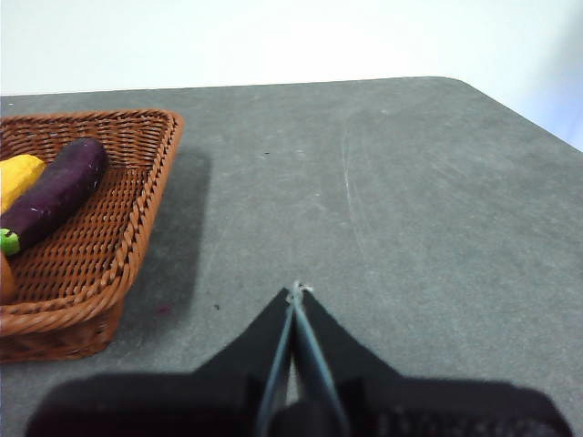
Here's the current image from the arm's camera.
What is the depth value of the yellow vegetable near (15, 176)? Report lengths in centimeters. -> Roughly 34.1 cm
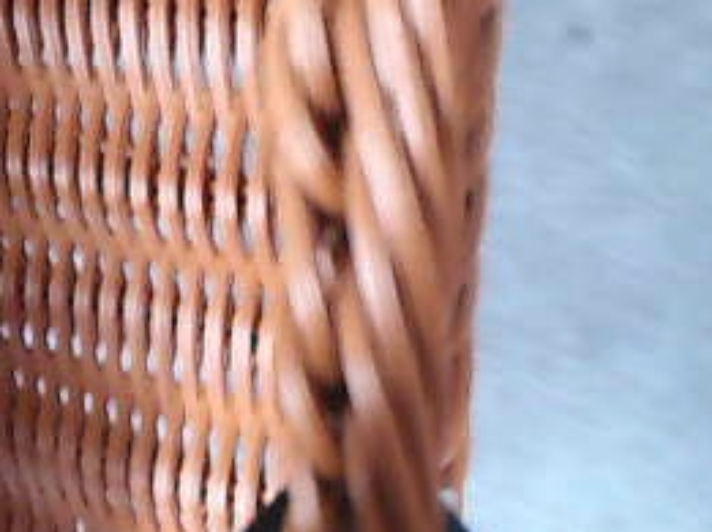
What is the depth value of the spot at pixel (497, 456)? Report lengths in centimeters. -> Roughly 32.9 cm
